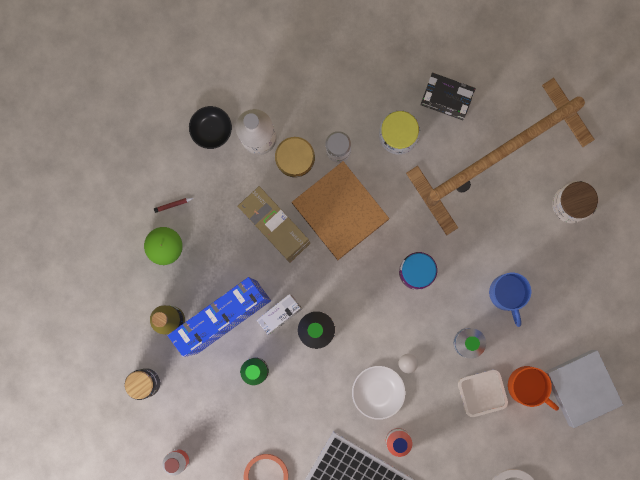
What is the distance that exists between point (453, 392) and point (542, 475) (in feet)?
0.845

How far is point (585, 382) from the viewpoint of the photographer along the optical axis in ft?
11.610

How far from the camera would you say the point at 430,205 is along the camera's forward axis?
3.625 m

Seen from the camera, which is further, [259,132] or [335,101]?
[335,101]

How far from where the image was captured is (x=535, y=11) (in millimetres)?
3662

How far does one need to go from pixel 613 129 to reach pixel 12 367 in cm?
138.6

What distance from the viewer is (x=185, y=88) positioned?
12.029ft

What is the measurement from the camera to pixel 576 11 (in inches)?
144.14

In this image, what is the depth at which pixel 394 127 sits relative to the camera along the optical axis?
11.644ft

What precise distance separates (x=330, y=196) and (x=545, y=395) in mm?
615

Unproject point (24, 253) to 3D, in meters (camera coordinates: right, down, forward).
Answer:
(-0.635, 0.029, 3.655)

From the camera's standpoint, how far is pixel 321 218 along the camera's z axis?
11.769 ft

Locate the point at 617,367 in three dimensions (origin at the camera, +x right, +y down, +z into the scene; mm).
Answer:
(634, 272, 3623)

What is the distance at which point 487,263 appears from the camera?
11.935ft

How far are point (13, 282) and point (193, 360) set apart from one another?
42.2 cm
